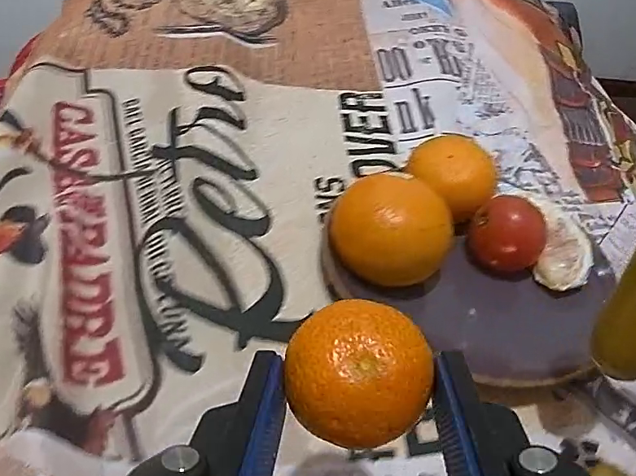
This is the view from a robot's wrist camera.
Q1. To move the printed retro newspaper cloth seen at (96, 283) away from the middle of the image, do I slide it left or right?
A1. Left.

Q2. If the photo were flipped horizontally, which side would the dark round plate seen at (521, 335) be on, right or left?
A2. Left.

